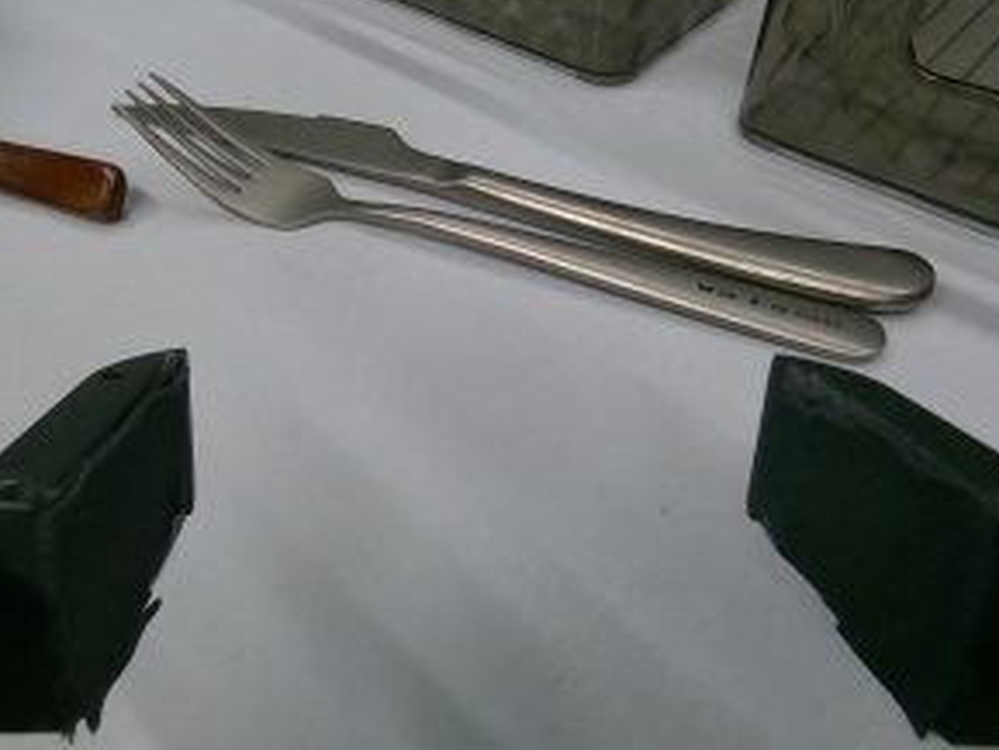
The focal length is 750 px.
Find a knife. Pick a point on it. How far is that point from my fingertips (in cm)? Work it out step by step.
Where the fingertips would meet: at (456, 379), depth ≈ 11.2 cm
Knife: at (879, 278), depth ≈ 16.0 cm
Ahead = object depth - fingertip depth = 16.0 - 11.2 = 4.8 cm
Right of the fingertips ≈ 9.4 cm
Down from the fingertips ≈ -1.9 cm
Distance = √(ahead² + right² + down²) = √(4.8² + 9.4² + (-1.9)²) = 10.7 cm
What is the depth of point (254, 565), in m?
0.14
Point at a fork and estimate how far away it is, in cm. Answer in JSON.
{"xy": [271, 191], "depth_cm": 20.5}
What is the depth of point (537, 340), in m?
0.17
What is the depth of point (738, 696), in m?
0.11
